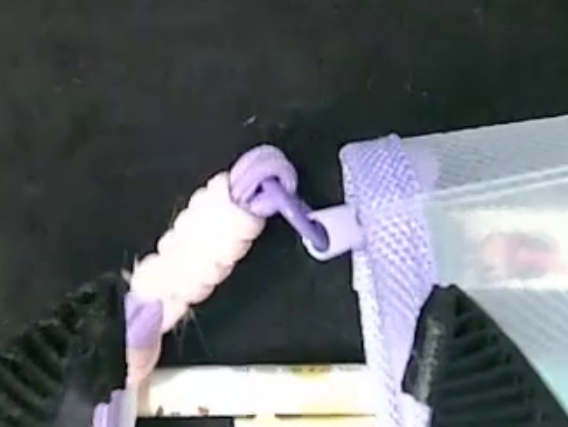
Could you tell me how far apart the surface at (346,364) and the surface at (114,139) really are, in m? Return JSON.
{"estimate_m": 0.074}
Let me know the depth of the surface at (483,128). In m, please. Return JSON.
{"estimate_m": 0.171}
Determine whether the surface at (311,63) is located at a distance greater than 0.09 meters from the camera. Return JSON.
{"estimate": true}
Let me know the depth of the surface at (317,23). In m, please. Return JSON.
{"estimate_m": 0.170}
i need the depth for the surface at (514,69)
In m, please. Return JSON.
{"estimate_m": 0.169}
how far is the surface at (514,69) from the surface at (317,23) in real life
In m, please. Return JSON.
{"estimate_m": 0.041}
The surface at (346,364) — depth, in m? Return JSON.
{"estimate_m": 0.184}
